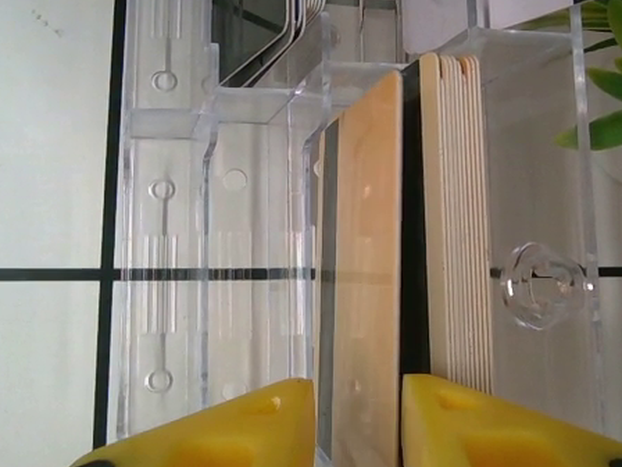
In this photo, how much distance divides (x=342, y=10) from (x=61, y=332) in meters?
0.146

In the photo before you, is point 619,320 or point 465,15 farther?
point 619,320

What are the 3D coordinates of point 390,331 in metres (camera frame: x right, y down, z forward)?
(0.014, 0.017, 0.094)

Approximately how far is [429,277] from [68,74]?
0.483 feet

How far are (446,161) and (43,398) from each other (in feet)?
0.490

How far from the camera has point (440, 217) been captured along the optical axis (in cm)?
9.3

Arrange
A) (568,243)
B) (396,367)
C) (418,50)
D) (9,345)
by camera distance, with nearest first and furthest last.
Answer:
(396,367)
(418,50)
(9,345)
(568,243)

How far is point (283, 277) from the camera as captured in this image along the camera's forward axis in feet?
0.618

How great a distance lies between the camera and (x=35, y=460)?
176 mm

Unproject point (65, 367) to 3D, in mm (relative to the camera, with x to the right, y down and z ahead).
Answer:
(-77, 42, 179)

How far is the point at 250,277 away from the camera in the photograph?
0.612 ft

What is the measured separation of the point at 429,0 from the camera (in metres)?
0.116

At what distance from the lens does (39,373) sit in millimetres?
178

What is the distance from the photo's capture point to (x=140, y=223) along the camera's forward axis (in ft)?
0.603

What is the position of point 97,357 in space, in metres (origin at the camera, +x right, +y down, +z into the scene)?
(-0.067, 0.039, 0.180)

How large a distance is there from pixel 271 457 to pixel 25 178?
14.9 centimetres

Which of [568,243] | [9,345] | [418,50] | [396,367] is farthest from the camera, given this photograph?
[568,243]

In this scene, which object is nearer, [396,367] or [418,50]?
[396,367]

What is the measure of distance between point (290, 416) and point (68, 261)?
128 mm

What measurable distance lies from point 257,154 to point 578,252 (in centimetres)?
12.7

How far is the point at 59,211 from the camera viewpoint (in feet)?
0.594

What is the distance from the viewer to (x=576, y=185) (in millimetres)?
206

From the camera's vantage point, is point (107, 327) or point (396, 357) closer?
point (396, 357)
